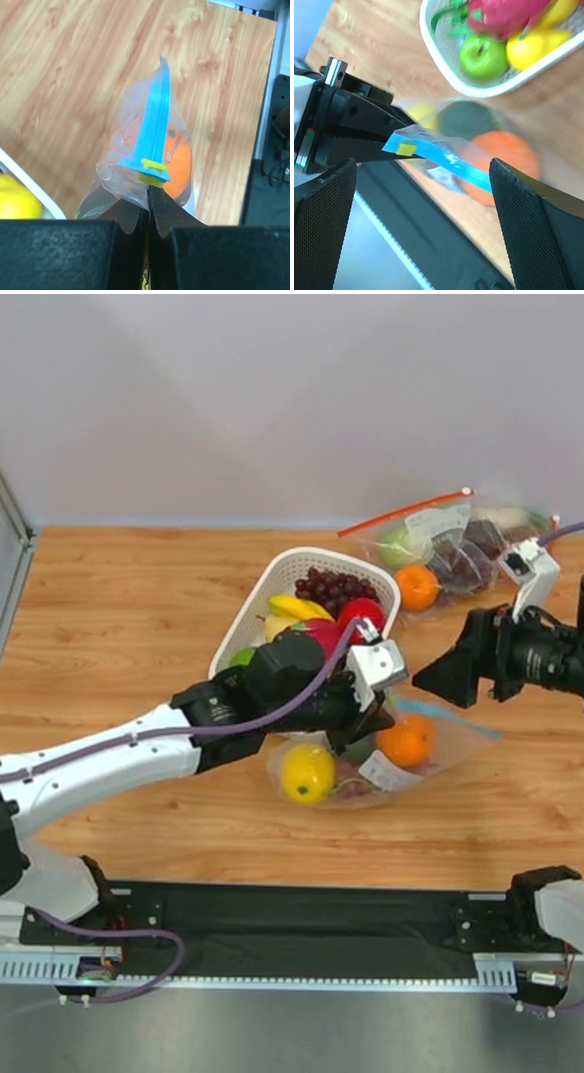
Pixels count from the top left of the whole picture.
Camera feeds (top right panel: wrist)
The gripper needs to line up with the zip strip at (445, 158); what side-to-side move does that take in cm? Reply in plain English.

For the zip strip at (445, 158): 1.7 centimetres right.

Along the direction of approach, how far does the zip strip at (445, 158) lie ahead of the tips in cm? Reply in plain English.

3.5 centimetres.

